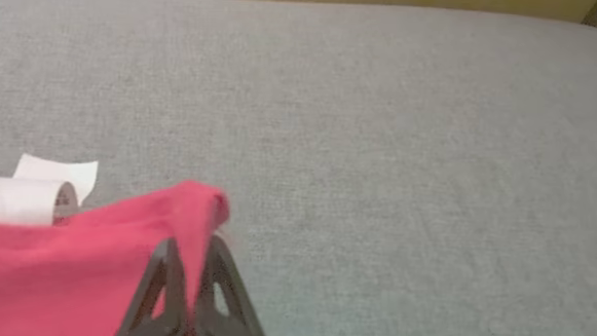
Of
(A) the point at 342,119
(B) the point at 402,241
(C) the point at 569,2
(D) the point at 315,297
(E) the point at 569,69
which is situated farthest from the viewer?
(C) the point at 569,2

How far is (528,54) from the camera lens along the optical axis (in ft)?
1.112

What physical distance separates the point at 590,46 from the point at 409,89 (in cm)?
15.9

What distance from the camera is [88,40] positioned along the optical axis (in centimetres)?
26.0

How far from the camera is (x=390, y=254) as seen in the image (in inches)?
8.18

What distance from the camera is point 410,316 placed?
0.192 metres

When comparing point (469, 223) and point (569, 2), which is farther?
point (569, 2)

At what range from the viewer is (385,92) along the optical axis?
0.277 meters

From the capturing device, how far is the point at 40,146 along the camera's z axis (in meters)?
0.200

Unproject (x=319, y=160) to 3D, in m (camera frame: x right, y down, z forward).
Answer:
(0.008, -0.003, 0.231)

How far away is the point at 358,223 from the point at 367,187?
0.068 feet

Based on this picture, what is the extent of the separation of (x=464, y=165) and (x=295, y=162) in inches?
3.10

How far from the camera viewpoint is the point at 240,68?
0.874ft

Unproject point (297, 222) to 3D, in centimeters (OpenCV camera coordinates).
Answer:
(-0.1, 2.2, 20.6)

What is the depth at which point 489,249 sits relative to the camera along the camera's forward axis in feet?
0.728

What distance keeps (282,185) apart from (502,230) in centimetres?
9.3

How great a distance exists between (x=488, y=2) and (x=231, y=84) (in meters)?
0.299

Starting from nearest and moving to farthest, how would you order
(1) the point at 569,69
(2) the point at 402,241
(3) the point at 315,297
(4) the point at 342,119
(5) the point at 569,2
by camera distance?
(3) the point at 315,297 < (2) the point at 402,241 < (4) the point at 342,119 < (1) the point at 569,69 < (5) the point at 569,2

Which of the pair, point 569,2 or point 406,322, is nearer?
point 406,322

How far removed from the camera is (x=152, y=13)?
292mm

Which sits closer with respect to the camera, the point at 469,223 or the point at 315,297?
the point at 315,297

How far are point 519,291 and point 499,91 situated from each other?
0.412 ft

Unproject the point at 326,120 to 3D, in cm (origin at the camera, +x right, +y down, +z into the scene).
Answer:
(1.2, -2.2, 25.1)
